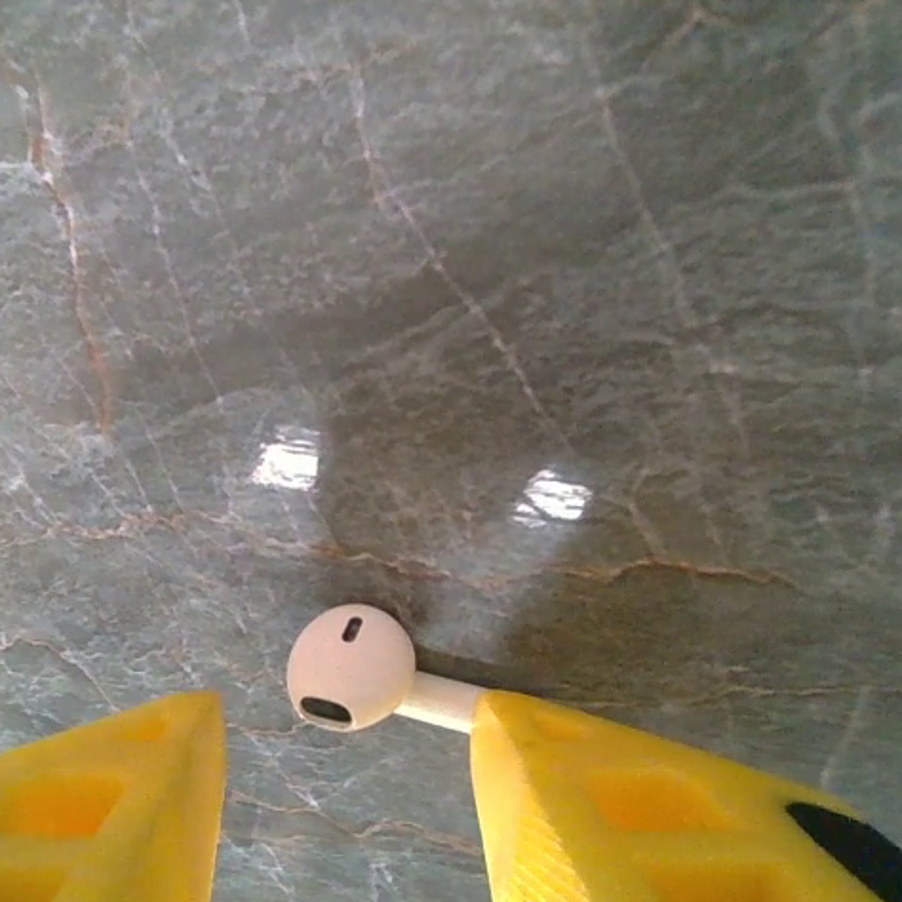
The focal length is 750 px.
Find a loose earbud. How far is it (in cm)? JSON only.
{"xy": [351, 668], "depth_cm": 9.0}
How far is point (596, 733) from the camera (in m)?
0.08
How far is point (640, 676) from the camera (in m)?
0.09
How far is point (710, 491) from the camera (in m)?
0.07
